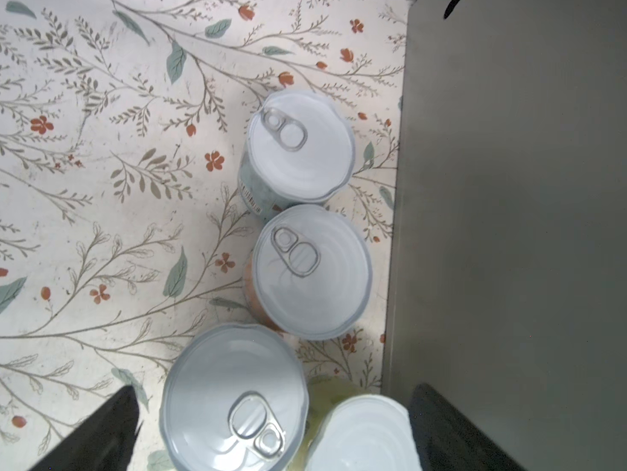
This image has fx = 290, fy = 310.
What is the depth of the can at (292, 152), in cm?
18.0
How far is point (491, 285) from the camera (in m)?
0.154
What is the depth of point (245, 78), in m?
0.261
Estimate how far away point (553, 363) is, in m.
0.119
